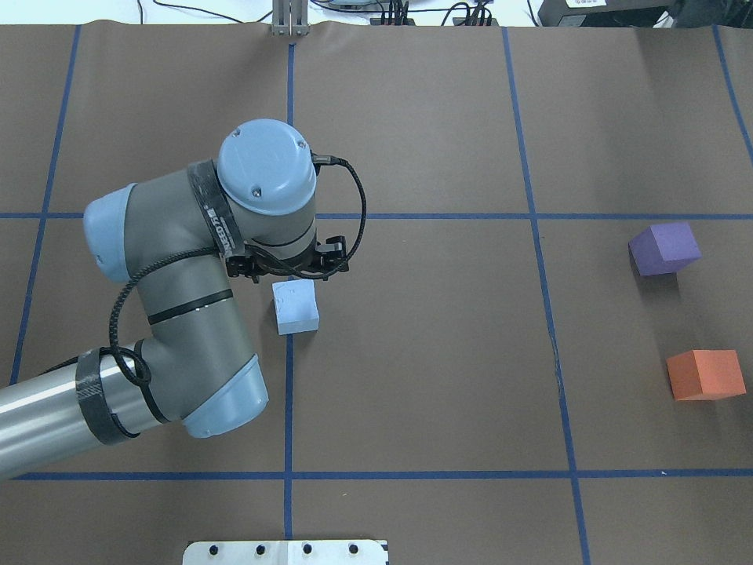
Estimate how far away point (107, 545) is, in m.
0.724
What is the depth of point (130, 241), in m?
0.440
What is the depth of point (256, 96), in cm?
98.3
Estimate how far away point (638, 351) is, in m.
0.826
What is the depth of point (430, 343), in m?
0.825
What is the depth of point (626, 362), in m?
0.820
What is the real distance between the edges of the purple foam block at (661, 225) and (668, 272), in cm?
7.4
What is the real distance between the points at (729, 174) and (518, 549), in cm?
72.7
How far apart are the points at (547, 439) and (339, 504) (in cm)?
30.9
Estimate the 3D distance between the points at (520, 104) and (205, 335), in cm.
79.9
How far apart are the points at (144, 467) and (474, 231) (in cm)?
61.8
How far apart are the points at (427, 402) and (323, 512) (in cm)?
21.2
